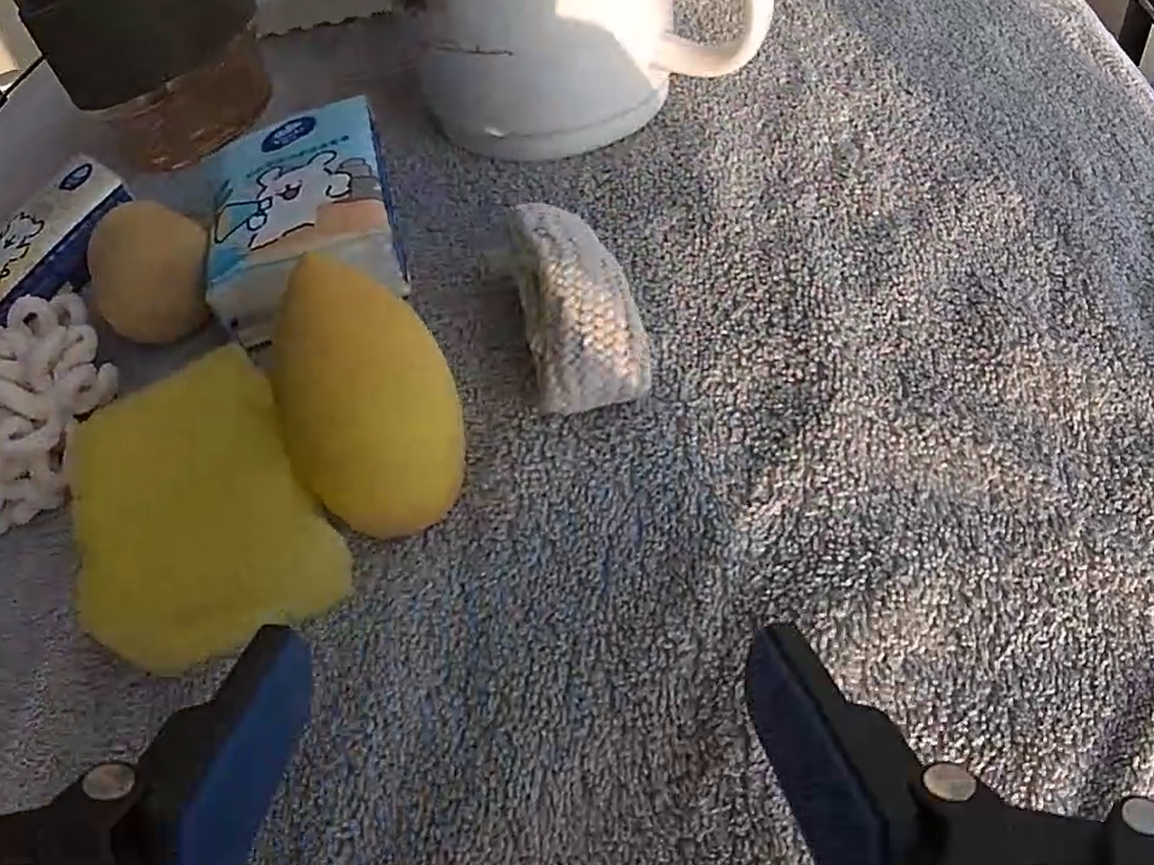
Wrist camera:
**Measuring horizontal pixel position from the image's left edge, is the white loopy puff farther from that edge than the yellow teardrop sponge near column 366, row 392?**
no

**If the photo were rotated 90 degrees clockwise, would the white loopy puff appear above or below the yellow teardrop sponge?**
above

